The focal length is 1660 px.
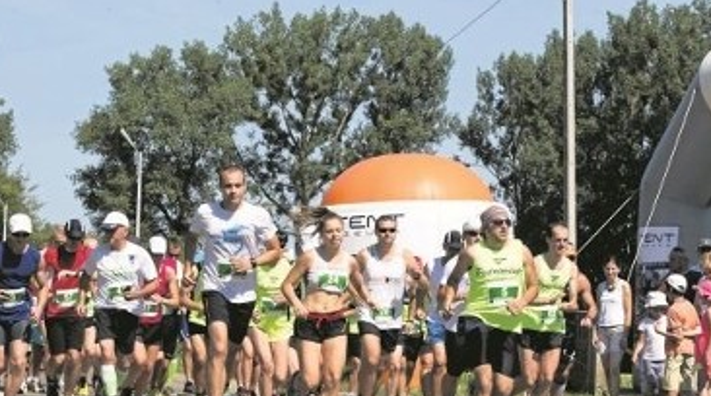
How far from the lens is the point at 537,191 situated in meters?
71.2

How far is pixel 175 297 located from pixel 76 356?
1323mm

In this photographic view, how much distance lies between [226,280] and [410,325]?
196 inches

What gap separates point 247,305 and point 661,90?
173ft

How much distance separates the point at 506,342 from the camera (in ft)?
39.1

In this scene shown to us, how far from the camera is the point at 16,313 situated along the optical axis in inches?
565

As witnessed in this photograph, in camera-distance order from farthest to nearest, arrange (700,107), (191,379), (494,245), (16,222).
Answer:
(700,107)
(191,379)
(16,222)
(494,245)

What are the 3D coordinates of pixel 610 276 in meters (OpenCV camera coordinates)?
(2.81, 0.87, 18.30)

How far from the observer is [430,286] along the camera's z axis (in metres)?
16.5

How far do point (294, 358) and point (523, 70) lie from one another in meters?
56.1

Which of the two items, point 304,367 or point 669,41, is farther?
point 669,41

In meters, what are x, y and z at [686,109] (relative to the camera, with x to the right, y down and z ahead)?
(4.83, -1.29, 24.29)

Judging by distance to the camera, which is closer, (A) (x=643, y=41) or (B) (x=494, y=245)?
(B) (x=494, y=245)

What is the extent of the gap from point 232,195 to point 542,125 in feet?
195

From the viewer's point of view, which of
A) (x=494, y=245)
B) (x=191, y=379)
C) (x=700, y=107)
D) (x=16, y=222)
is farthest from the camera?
(x=700, y=107)

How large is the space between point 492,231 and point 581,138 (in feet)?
170

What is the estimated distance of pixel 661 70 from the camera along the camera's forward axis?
209 feet

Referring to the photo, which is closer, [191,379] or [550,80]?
[191,379]

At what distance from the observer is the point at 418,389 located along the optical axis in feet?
75.9

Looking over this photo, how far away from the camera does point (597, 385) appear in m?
22.7

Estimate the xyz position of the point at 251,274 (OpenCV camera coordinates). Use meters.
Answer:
(-0.81, 0.60, 12.93)

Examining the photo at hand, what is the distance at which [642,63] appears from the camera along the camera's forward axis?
6429 centimetres

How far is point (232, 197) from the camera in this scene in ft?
42.3
